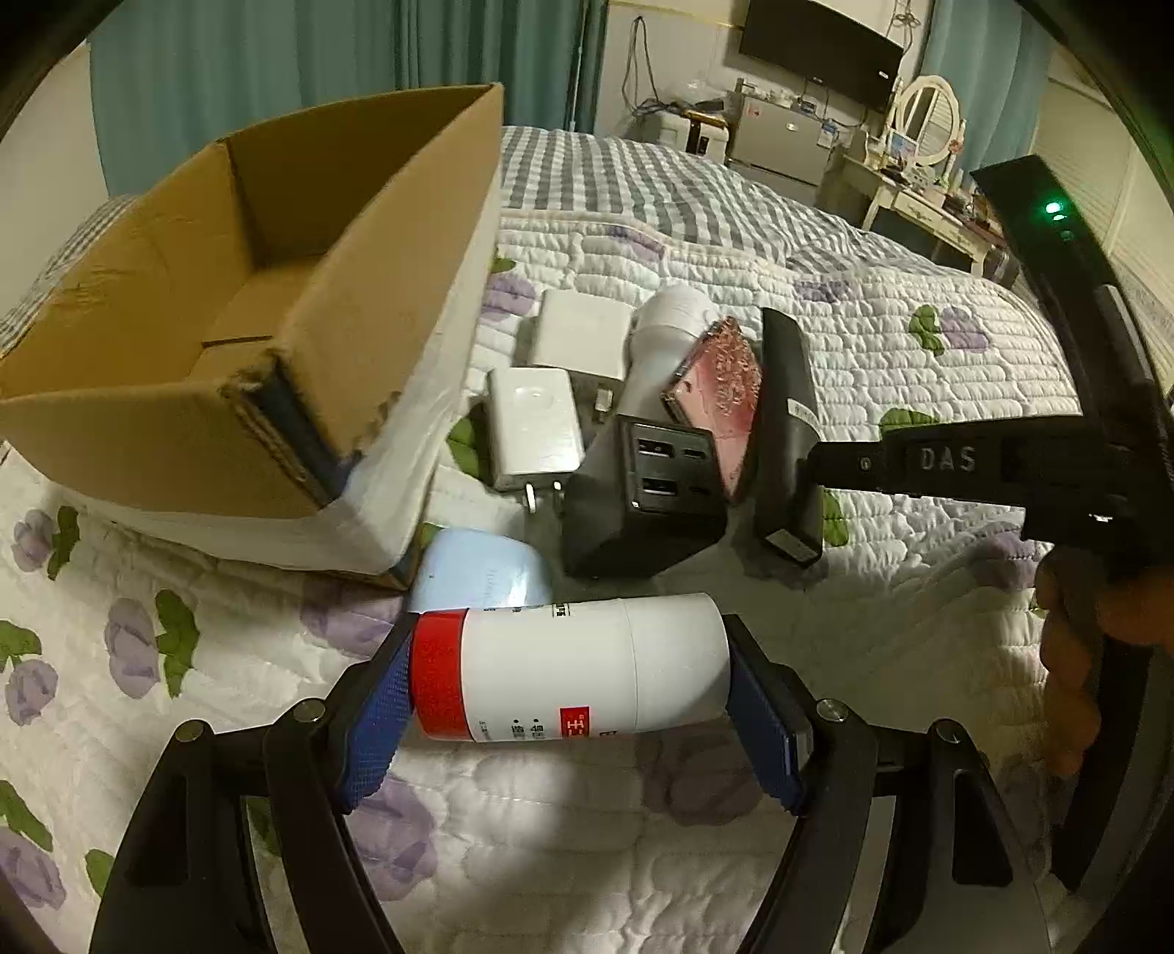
black charger block position in the image:
(646, 507)
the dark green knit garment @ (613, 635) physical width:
not in frame
white tube (x, y):
(661, 338)
the white square @ (580, 331) breadth:
0.045 m
